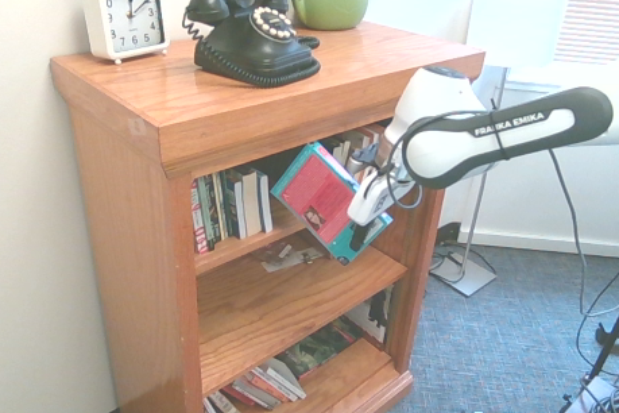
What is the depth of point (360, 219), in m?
0.856
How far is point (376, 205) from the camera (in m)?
0.841
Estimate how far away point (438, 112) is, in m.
0.801
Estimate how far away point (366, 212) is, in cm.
84.7
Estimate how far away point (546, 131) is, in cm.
63.0
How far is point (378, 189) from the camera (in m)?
0.833
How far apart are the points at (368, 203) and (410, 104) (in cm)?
16.1
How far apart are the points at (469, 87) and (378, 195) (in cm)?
20.6
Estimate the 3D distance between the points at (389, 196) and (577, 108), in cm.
33.3
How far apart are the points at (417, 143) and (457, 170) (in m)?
0.063
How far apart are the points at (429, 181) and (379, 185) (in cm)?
12.1
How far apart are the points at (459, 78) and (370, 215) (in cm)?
24.0
